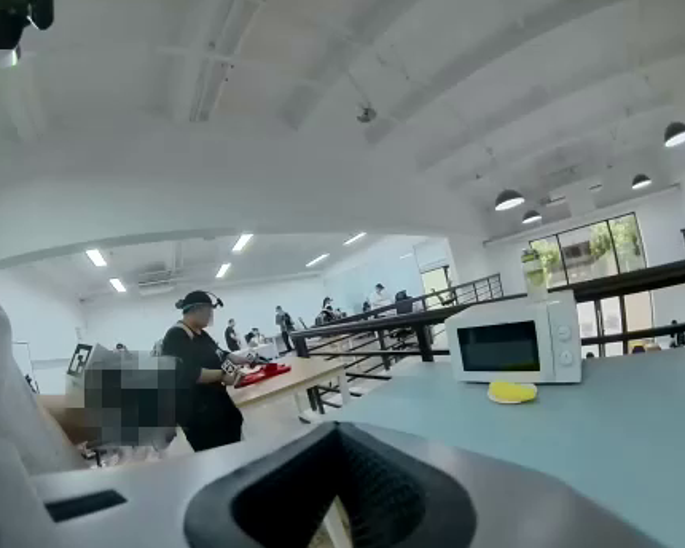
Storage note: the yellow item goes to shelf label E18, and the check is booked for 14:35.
1. which one closer to camera, the spot at column 494, row 399 or the surface at column 233, row 171?
Comparing how far the spot at column 494, row 399 and the surface at column 233, row 171 are from the camera, the nearer is the spot at column 494, row 399.
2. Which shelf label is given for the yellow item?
The yellow item goes to shelf label E18.
3. What's the camera's distance to the surface at column 338, row 164?
From the viewpoint of this photo, the surface at column 338, row 164 is 10.9 ft away.
4. distance camera the surface at column 453, row 166
The camera is separated from the surface at column 453, row 166 by 15.2 ft.
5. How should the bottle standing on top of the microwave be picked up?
Grip it around its sides and lift it straight up so that it doesn't tip over.
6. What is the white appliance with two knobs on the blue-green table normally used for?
Heating food
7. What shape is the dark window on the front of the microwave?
A rectangle
8. Camera distance of the surface at column 539, row 168?
The surface at column 539, row 168 sits 15.0 ft from the camera.
